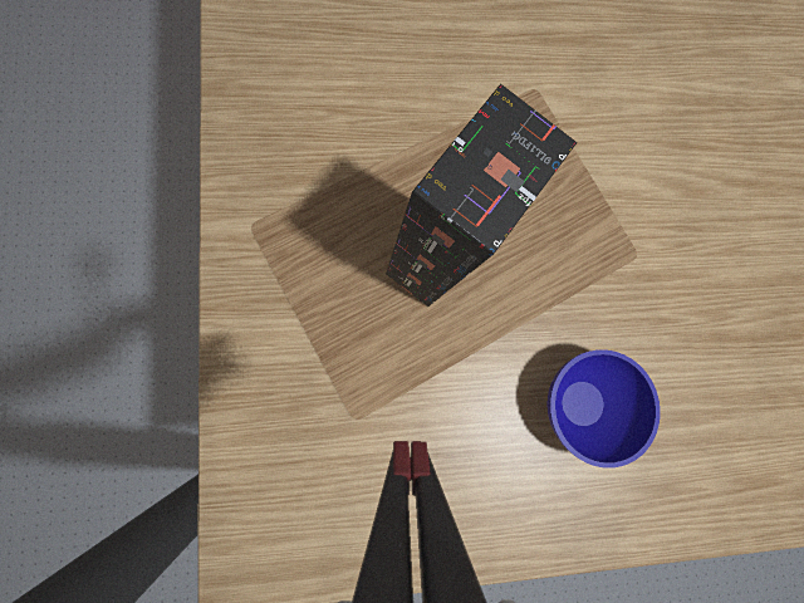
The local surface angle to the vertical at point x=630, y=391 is 34 degrees.
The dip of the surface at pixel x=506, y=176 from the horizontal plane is 0 degrees.
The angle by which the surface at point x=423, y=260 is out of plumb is 0 degrees.
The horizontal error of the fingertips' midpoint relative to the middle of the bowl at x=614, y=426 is 0.236m.
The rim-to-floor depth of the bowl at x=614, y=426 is 0.046m.
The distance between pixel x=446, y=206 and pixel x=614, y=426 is 0.362m.
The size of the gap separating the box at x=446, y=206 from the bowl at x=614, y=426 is 0.146m.
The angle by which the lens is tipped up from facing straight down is 10 degrees.
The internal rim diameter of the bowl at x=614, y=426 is 0.109m.
